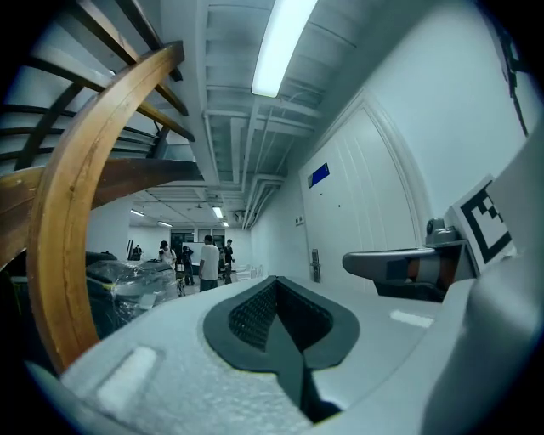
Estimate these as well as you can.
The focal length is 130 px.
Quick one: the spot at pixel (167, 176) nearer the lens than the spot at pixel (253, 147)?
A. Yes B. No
A.

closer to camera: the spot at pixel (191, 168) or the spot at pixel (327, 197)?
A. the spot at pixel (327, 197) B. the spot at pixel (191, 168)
A.

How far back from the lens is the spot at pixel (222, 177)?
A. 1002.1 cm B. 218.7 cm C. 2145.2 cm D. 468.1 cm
B.

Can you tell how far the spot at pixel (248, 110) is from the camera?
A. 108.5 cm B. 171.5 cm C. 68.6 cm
A.

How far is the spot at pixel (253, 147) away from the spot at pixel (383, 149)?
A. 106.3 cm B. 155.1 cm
B.

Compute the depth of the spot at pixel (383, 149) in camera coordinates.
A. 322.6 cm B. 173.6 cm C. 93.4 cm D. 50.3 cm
D.

